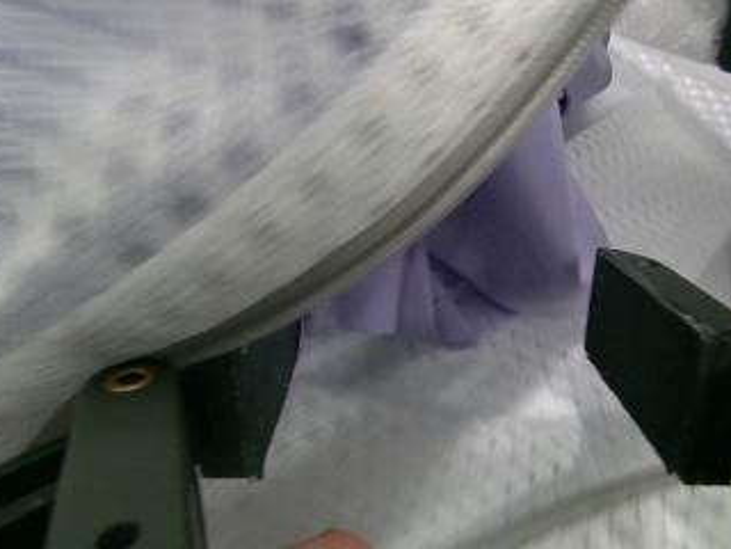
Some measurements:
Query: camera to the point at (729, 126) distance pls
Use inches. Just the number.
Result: 8.7
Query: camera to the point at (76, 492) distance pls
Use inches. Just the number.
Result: 2.5
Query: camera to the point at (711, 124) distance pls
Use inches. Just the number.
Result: 8.8
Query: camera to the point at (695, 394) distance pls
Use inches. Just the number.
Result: 2.6
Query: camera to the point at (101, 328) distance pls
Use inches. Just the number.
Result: 3.6
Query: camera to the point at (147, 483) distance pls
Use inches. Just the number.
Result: 2.5
